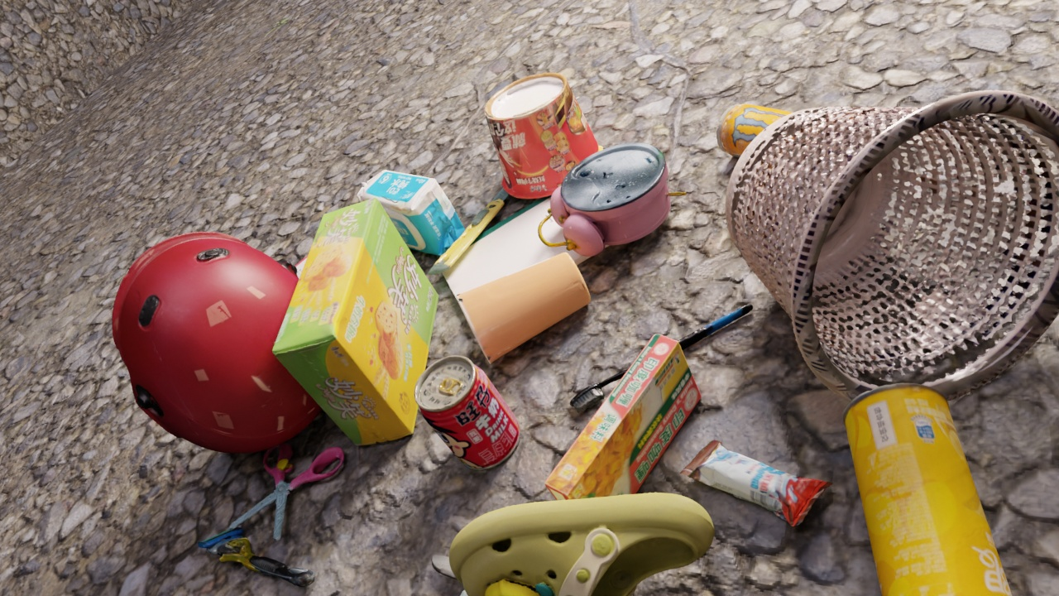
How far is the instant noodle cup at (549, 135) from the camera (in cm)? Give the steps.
Edge pixels: (498, 90), (550, 195)
Physical size ≈ 14.7 cm
Apparent size = √((550 - 498)² + (195 - 90)²) = 117 px
Focal length ≈ 760 px
Depth = focal length · physical size / apparent size = 760 · 14.7 / 117 = 95.5 cm
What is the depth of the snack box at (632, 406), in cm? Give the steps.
Edge pixels: (677, 340), (561, 499)
Physical size ≈ 15.7 cm
Apparent size = √((677 - 561)² + (499 - 340)²) = 197 px
Depth = focal length · physical size / apparent size = 760 · 15.7 / 197 = 60.6 cm
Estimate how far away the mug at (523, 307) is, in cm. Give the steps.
Edge pixels: (471, 330), (581, 274)
Physical size ≈ 12.6 cm
Apparent size = √((581 - 471)² + (330 - 274)²) = 123 px
Depth = focal length · physical size / apparent size = 760 · 12.6 / 123 = 77.9 cm
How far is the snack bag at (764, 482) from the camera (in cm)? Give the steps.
Edge pixels: (693, 457), (811, 505)
Physical size ≈ 9.5 cm
Apparent size = √((811 - 693)² + (505 - 457)²) = 127 px
Depth = focal length · physical size / apparent size = 760 · 9.5 / 127 = 56.9 cm
